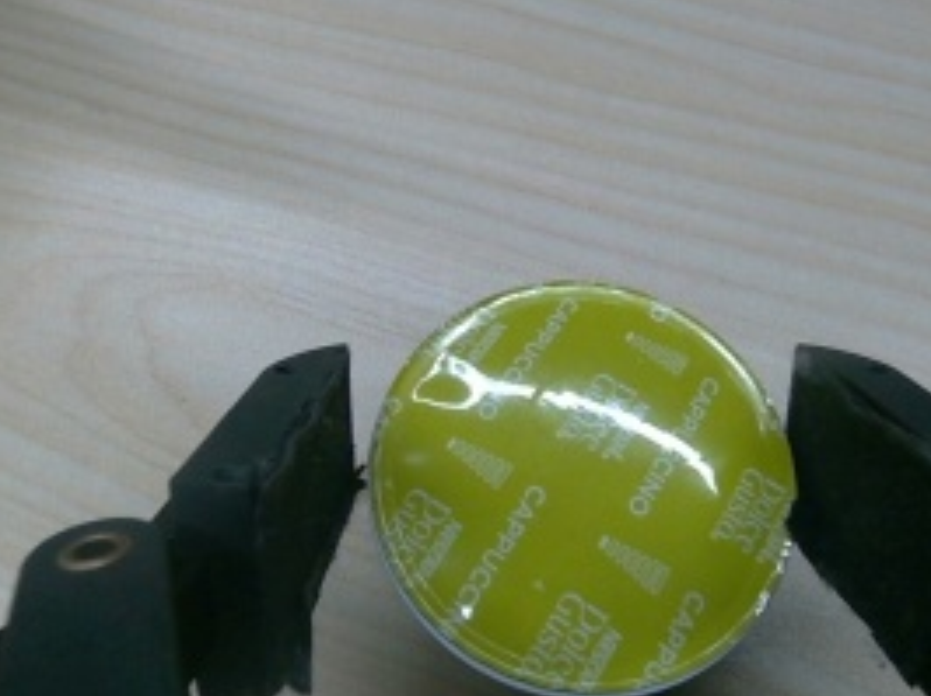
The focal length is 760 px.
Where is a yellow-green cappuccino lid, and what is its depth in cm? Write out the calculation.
Pixel: (582, 459)
Endpoints: (372, 491), (792, 491)
Size in pixels = 792 - 372 = 420 px
True size ≈ 4.5 cm
Depth = focal length * true size / size in pixels = 760 * 4.5 / 420 = 8.1 cm
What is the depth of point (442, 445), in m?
0.081
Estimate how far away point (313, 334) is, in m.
0.143
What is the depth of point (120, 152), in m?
0.163
